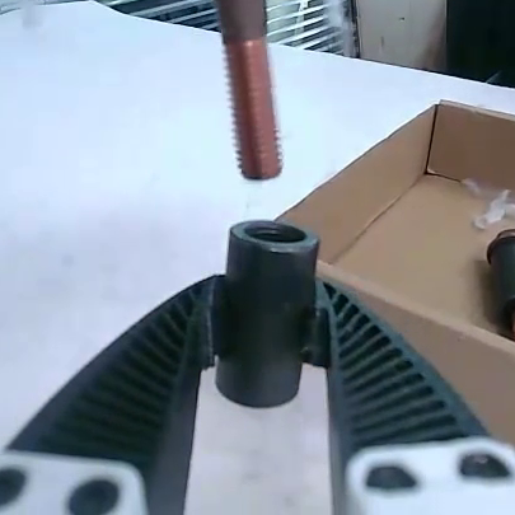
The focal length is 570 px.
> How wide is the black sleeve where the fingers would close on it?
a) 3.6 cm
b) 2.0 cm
b
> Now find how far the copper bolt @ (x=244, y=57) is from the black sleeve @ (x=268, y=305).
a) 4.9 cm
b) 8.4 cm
a
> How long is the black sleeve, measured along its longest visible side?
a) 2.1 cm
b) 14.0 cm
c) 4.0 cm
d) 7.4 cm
c
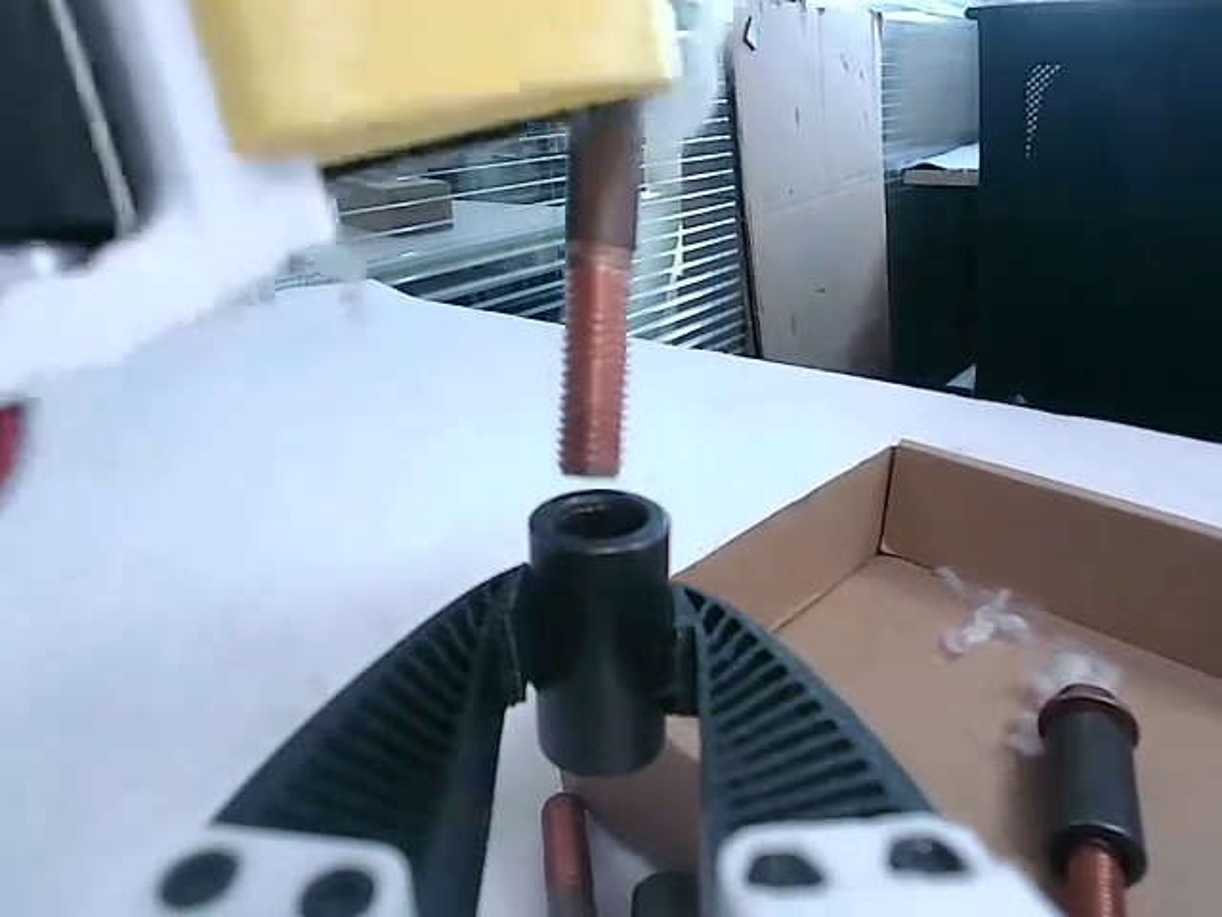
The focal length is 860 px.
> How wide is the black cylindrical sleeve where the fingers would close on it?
1.9 cm.
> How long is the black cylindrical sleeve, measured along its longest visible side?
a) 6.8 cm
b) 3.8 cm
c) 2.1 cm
b
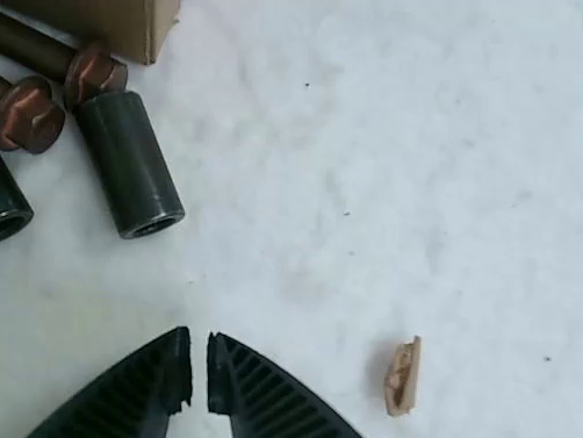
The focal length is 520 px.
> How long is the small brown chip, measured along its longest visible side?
2.0 cm.
